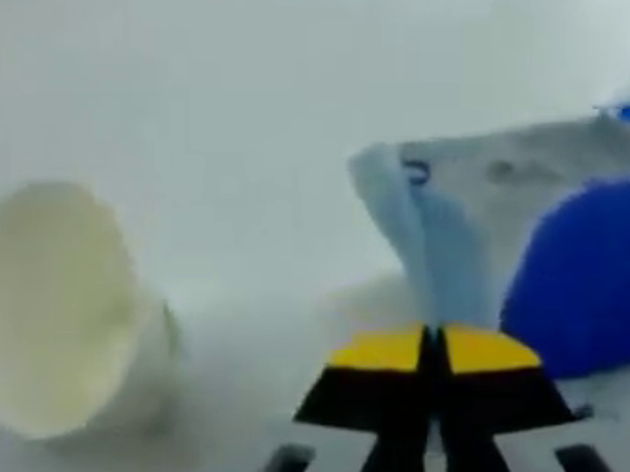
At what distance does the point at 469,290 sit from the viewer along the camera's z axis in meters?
0.118

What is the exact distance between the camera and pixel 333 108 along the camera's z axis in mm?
223

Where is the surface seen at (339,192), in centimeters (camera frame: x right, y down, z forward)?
(1.2, -2.1, 19.6)

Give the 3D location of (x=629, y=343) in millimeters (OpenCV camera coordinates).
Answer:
(112, 47, 113)

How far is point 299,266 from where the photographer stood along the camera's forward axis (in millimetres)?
178

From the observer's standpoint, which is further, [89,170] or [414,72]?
[414,72]

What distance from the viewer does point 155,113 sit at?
21.9cm

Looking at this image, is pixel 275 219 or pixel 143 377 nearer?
pixel 143 377

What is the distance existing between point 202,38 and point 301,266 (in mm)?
184

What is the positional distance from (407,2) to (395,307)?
25.5 cm

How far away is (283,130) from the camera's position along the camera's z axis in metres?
0.214

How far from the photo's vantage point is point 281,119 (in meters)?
0.218

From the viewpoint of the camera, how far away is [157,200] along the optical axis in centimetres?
19.2

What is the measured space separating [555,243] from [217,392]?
0.139 metres

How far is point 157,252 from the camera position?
0.586 feet

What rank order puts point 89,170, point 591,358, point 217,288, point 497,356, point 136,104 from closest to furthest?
point 497,356 < point 591,358 < point 217,288 < point 89,170 < point 136,104

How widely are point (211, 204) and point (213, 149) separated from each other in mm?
34

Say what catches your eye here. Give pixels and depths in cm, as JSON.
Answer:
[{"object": "pouch", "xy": [582, 264], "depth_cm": 11.4}]
